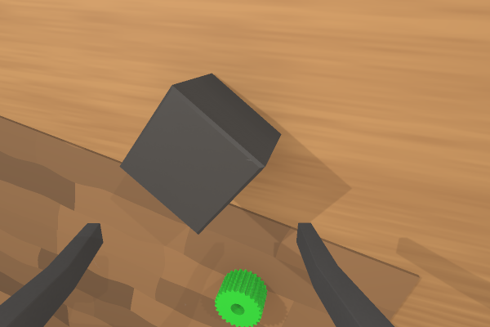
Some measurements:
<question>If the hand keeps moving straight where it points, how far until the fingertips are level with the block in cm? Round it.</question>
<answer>2</answer>
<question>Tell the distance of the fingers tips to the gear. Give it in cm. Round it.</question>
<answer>10</answer>
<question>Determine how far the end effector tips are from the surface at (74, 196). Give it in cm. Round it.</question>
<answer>16</answer>
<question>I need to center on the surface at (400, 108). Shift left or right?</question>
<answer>right</answer>
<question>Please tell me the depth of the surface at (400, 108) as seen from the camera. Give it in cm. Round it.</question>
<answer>16</answer>
